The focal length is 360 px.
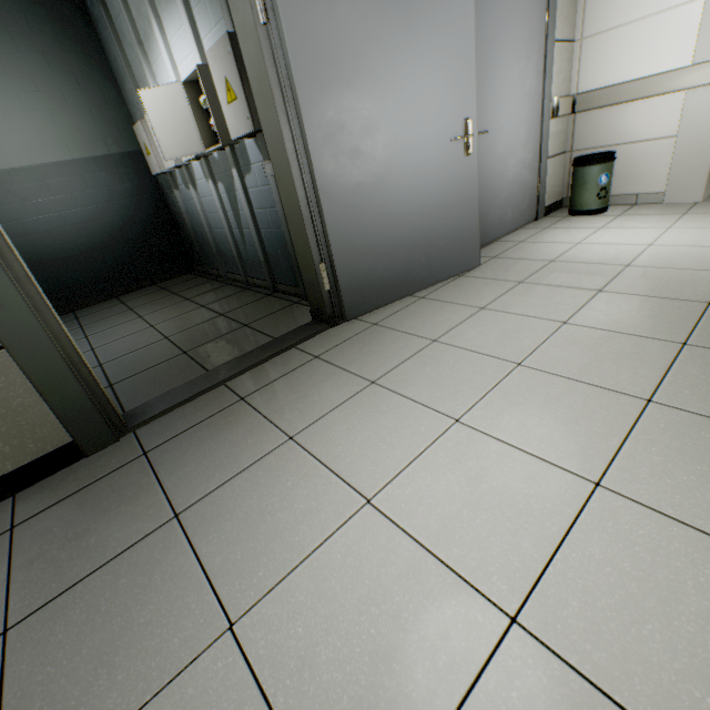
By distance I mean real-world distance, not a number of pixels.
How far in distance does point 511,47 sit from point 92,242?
499 centimetres

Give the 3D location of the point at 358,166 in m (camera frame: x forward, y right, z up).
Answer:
(2.14, 0.02, 1.13)

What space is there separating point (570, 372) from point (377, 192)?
5.03 feet

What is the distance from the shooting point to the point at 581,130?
12.8 ft

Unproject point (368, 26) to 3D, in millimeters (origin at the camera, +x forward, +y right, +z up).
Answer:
(1909, 75, 1769)

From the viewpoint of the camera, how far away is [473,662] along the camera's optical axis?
77cm

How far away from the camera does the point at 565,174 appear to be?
13.8 ft

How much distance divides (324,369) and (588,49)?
14.2ft

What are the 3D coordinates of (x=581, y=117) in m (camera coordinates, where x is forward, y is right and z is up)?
(3.85, 2.46, 2.58)

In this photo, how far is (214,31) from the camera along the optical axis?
2.44m

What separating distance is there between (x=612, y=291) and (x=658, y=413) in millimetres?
1181

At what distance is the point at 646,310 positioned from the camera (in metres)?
1.91

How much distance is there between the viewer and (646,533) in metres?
0.93

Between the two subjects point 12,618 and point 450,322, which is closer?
point 12,618

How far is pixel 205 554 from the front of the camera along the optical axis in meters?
1.13

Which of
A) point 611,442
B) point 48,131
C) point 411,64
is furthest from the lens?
point 48,131

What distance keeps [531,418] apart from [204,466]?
134 cm

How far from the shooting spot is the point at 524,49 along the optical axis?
122 inches

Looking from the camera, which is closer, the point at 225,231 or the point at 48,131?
the point at 225,231

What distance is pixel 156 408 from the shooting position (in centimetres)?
192

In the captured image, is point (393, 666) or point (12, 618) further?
point (12, 618)

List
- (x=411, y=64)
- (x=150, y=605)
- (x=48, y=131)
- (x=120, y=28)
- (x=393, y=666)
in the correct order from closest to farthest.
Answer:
(x=393, y=666)
(x=150, y=605)
(x=411, y=64)
(x=120, y=28)
(x=48, y=131)

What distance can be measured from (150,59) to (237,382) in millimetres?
3443
